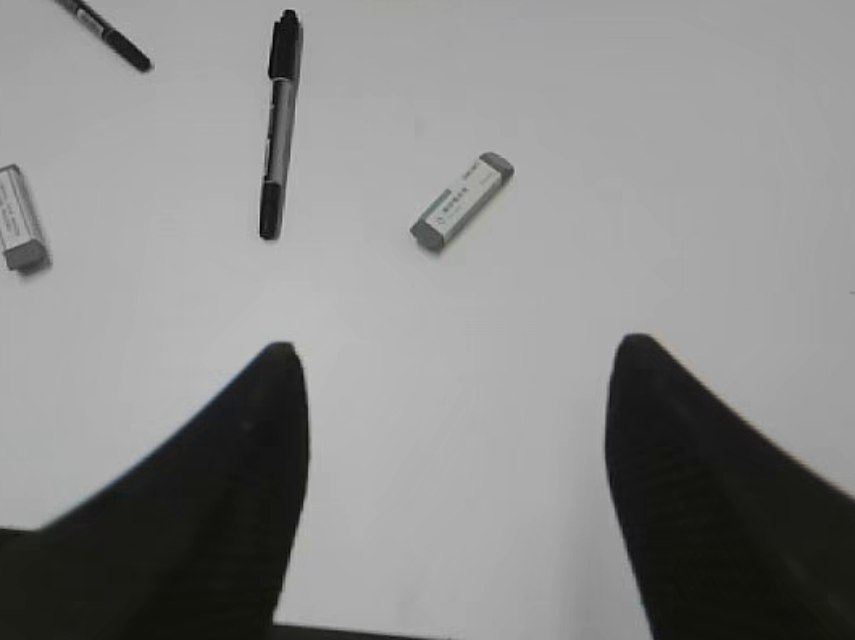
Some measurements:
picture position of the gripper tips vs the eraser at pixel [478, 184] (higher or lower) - lower
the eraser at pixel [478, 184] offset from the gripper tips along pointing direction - 257 millimeters
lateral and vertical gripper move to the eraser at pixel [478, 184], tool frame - right by 12 millimeters / down by 62 millimeters
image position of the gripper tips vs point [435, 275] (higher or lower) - lower
